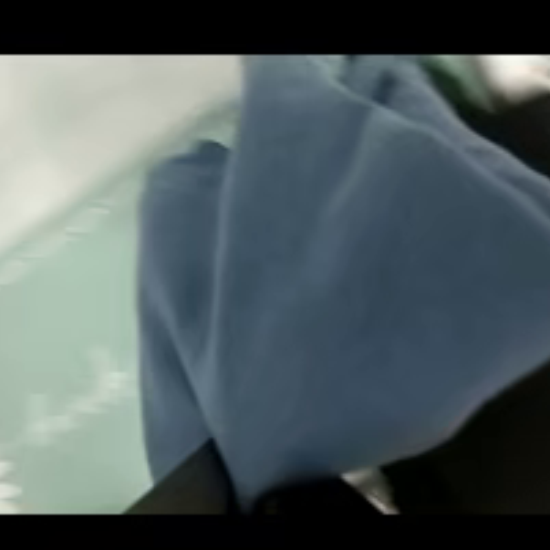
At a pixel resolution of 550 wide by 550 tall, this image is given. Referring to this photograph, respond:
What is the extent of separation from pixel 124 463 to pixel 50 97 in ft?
0.975

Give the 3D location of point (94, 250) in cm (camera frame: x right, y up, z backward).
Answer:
(-13.9, 1.9, -47.7)

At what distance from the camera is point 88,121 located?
0.461m

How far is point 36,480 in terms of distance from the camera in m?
0.522

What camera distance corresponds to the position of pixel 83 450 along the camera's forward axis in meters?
0.515

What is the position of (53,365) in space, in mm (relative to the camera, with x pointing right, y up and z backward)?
(-181, -74, -501)

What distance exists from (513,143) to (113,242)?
0.292m

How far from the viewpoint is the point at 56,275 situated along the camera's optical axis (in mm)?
484

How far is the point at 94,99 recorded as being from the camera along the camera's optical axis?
0.459m

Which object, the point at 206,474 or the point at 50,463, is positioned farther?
the point at 50,463

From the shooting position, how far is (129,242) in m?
0.475

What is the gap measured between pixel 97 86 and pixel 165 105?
0.052 meters

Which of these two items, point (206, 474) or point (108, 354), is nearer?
point (206, 474)

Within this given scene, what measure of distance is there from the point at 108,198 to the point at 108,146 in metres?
0.038

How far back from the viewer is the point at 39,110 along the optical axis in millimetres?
464

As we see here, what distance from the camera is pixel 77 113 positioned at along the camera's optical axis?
46.1 centimetres

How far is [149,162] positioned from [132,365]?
0.525ft

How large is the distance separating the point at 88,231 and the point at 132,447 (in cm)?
18.3

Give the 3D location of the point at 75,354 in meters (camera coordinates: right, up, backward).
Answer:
(-0.162, -0.064, -0.497)

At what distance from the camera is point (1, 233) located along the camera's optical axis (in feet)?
1.579

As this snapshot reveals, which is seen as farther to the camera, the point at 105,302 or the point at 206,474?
the point at 105,302
